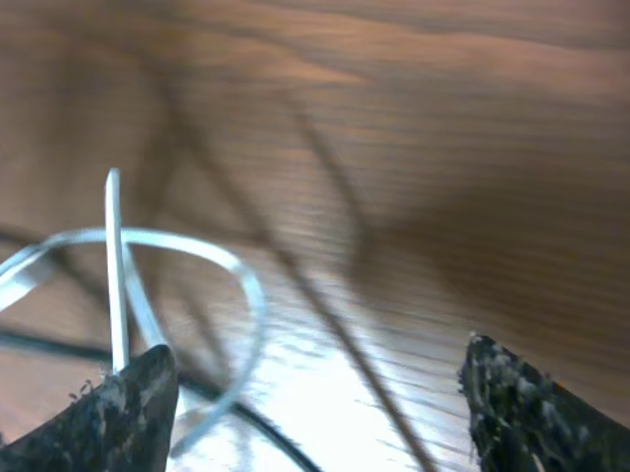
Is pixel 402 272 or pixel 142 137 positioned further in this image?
pixel 142 137

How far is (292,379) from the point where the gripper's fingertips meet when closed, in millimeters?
64

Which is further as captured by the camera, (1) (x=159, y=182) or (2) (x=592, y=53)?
(1) (x=159, y=182)

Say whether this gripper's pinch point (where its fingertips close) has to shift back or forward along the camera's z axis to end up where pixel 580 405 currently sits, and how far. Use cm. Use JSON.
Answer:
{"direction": "back", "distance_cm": 3.0}

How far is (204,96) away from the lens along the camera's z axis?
0.18 meters

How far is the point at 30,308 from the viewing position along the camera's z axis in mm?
202

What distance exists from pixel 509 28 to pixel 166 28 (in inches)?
5.52

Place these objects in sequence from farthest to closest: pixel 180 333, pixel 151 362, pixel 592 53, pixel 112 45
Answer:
1. pixel 112 45
2. pixel 180 333
3. pixel 592 53
4. pixel 151 362

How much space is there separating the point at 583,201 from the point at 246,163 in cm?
11.7

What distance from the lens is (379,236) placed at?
0.15 m

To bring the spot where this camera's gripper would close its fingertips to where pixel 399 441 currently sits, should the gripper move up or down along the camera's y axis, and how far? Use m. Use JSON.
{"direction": "down", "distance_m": 0.034}

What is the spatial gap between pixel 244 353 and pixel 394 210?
7.8 centimetres

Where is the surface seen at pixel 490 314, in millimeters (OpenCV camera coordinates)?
(56, 25, 136)

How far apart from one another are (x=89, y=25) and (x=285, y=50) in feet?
0.35

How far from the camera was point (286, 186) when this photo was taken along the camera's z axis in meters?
0.16

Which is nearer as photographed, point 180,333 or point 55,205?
point 180,333

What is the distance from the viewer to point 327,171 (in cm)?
15.7

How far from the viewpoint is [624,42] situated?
0.13 meters

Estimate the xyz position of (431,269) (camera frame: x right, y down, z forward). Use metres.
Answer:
(0.039, 0.011, 0.143)

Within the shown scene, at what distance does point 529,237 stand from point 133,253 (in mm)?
155

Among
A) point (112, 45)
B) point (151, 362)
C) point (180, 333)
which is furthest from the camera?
point (112, 45)

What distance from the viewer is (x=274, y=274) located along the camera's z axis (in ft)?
0.53

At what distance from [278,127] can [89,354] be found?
13.1 centimetres

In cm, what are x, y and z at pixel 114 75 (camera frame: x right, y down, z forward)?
(-9.2, -7.4, 19.4)

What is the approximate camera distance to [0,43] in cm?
22.2

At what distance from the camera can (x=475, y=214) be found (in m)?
0.14

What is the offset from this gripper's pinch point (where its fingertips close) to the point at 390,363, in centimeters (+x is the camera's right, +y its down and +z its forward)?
(2.7, 0.9, 5.0)
